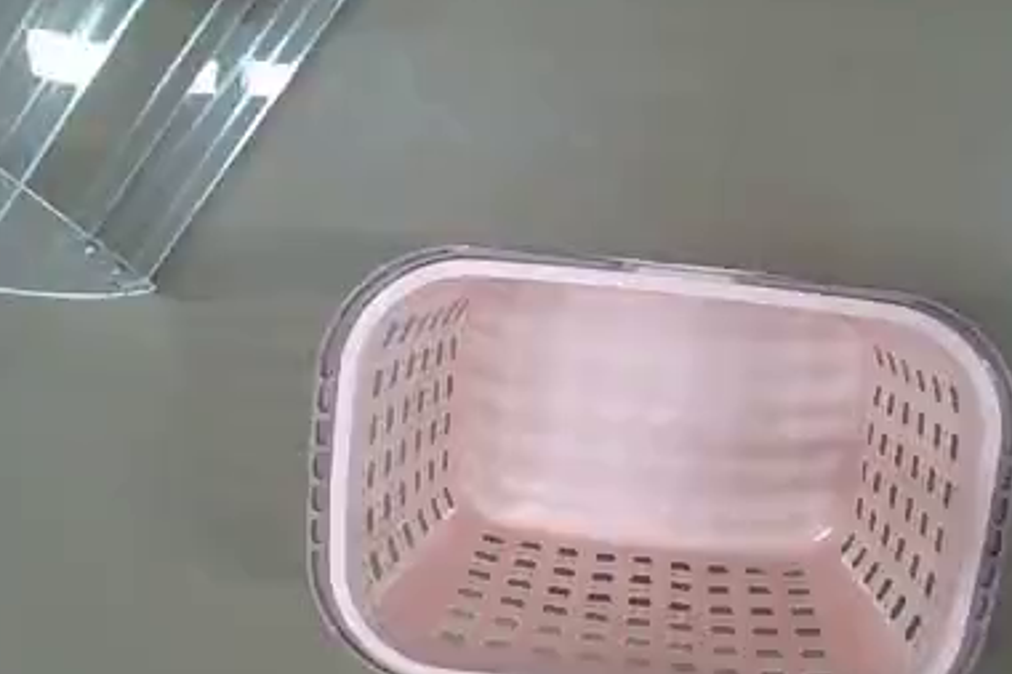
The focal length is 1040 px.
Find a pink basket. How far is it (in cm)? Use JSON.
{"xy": [608, 483], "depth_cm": 61.8}
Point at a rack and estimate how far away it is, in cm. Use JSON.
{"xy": [27, 59], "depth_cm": 57.7}
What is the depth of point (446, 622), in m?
0.506
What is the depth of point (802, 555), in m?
0.614
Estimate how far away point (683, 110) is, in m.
0.581
